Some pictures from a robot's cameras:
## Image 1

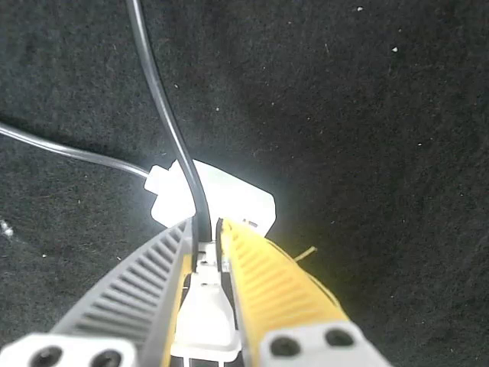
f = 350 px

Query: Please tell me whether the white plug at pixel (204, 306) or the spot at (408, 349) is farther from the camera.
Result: the spot at (408, 349)
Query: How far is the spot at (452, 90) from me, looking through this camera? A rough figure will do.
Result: 15 centimetres
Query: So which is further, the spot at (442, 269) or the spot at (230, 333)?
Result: the spot at (442, 269)
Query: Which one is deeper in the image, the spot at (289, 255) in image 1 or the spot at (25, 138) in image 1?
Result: the spot at (289, 255) in image 1
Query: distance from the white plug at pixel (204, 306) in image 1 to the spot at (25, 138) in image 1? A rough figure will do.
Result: 10 centimetres
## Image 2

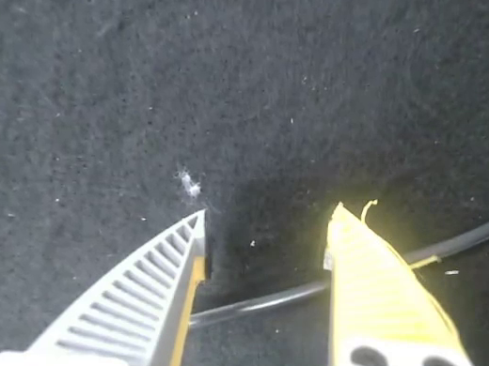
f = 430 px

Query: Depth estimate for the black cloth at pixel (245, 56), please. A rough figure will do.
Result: 13 centimetres
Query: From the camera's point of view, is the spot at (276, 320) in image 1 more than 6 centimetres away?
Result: yep
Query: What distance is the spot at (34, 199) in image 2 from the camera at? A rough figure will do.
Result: 14 centimetres
